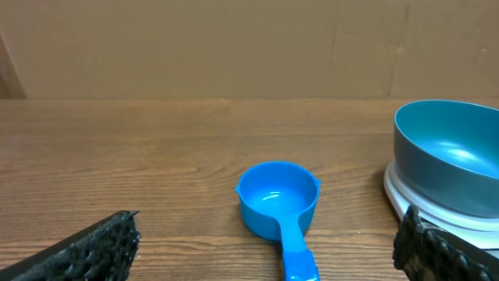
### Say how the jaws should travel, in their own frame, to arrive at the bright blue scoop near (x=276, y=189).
0.7 cm right, 14.4 cm down, 20.2 cm forward

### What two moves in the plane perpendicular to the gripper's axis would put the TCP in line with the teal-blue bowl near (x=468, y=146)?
26.0 cm right, 10.6 cm down

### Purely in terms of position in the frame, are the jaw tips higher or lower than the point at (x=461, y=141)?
lower

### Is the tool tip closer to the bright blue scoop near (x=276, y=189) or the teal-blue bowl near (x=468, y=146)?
bright blue scoop

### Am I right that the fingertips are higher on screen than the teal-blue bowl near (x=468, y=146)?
no

